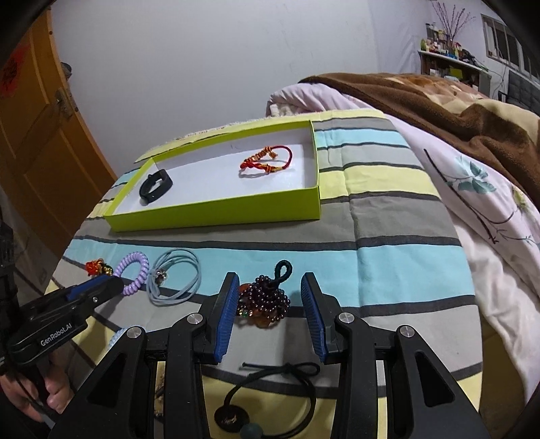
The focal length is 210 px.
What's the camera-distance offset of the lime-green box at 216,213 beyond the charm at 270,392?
around 0.087 meters
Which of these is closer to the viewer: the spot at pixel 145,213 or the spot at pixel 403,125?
the spot at pixel 145,213
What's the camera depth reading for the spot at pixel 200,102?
around 1.052 meters
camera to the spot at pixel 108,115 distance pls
around 0.858 meters
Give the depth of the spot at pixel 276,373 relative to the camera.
around 0.101 meters
